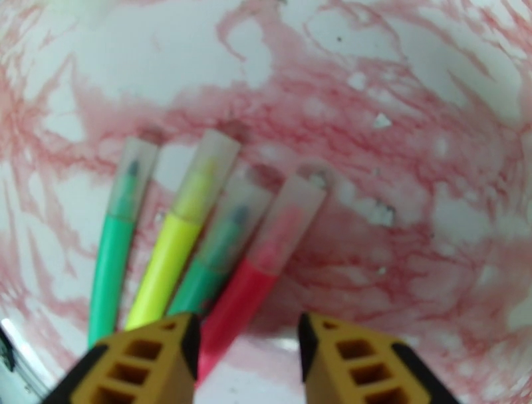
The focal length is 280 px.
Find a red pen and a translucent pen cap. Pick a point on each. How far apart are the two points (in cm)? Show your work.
Red pen: at (298, 202), depth ≈ 10.2 cm
Translucent pen cap: at (137, 160), depth ≈ 11.4 cm
Offset in the image plane ≈ 6.9 cm
Depth offset = 11.4 − 10.2 = 1.2 cm
Total distance = √(offset in the image plane² + depth offset²) = √(6.9² + 1.2²) = 7.0 cm
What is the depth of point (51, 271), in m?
0.138
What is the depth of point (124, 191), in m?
0.112
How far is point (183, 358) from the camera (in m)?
0.068
